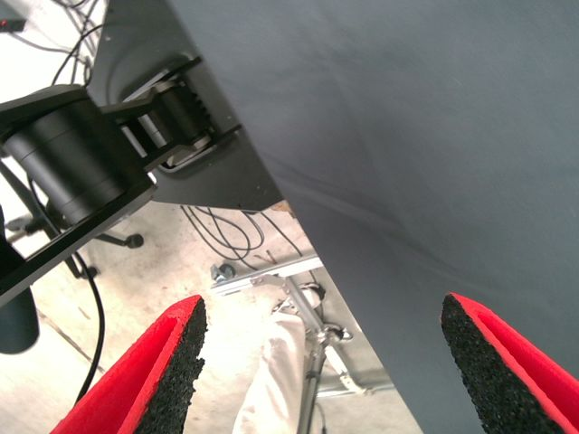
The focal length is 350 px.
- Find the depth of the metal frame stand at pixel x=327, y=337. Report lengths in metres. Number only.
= 1.517
